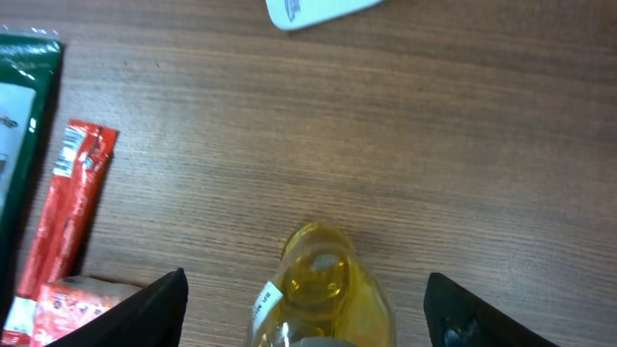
From the wrist camera view, how far is the green packet at column 31, row 53 from the fingertips, in centimeters? Just the number.
Answer: 26.2
